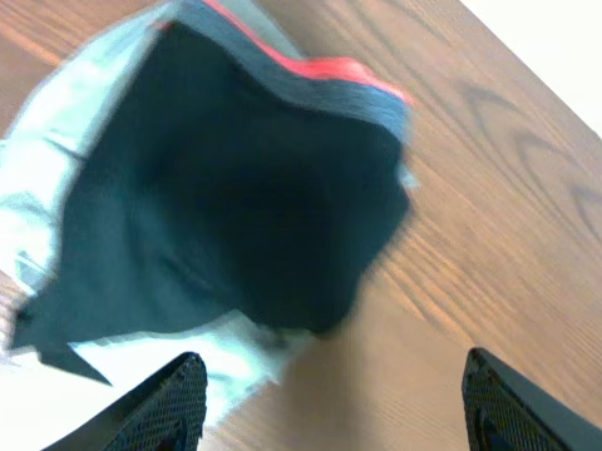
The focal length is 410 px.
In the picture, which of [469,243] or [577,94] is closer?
[469,243]

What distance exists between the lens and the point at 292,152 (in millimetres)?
359

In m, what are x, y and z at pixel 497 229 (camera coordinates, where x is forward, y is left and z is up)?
(0.451, -0.224, -0.005)

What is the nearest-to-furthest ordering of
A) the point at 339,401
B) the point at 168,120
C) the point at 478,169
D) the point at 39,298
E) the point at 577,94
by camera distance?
the point at 39,298 < the point at 168,120 < the point at 339,401 < the point at 478,169 < the point at 577,94

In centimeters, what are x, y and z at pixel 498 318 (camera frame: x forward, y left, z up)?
(43.7, -21.9, -10.4)

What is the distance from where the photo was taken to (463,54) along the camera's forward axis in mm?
466

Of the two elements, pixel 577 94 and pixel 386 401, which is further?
pixel 577 94

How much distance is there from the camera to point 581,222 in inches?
19.56

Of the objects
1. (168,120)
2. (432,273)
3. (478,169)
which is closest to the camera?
(168,120)

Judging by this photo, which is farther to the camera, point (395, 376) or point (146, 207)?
point (395, 376)

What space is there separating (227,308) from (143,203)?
107 mm

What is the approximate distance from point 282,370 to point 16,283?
21.4cm

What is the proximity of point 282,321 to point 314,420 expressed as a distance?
0.094 meters

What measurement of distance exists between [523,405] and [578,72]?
0.542 m

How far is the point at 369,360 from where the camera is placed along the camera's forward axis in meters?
0.384

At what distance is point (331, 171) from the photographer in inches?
14.60

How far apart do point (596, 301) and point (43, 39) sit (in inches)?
25.29

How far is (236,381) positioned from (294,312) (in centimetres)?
7.3

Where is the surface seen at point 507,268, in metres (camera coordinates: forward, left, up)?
(0.450, -0.235, -0.049)

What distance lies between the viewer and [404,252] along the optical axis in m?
0.410

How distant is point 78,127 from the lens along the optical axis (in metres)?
0.309

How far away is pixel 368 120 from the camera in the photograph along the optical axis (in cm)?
39.1

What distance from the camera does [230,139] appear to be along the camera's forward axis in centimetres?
34.6
